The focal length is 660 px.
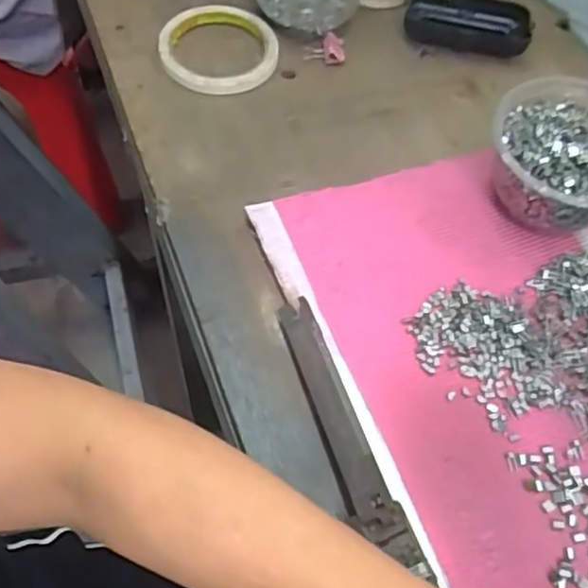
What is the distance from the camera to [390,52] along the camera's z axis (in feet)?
1.947

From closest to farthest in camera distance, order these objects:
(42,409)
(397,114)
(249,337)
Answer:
1. (42,409)
2. (249,337)
3. (397,114)

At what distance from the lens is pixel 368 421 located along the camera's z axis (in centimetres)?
39.1

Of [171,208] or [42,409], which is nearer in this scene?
[42,409]

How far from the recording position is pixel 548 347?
0.425 metres

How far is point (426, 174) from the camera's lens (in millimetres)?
498

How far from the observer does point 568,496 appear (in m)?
0.374

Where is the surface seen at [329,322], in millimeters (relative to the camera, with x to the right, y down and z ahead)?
(24, 19, 435)

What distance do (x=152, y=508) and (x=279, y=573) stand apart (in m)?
0.063

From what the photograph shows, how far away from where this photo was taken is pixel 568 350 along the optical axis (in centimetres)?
42.6

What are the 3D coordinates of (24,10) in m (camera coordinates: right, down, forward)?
(-0.355, -0.372, 0.913)

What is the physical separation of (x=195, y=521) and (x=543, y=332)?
0.263 m

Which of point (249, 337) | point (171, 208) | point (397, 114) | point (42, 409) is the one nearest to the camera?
point (42, 409)

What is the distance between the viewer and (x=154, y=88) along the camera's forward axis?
0.545 m

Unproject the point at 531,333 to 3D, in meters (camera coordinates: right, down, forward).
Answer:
(0.156, 0.026, 0.428)

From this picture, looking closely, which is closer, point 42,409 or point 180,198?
point 42,409

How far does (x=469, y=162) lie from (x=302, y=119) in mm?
135

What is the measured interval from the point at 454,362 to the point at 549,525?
111 millimetres

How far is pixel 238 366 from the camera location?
423 mm

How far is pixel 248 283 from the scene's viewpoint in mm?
452

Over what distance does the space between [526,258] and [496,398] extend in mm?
115

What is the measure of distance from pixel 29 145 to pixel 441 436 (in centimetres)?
65.2

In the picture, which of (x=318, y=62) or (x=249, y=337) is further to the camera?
(x=318, y=62)
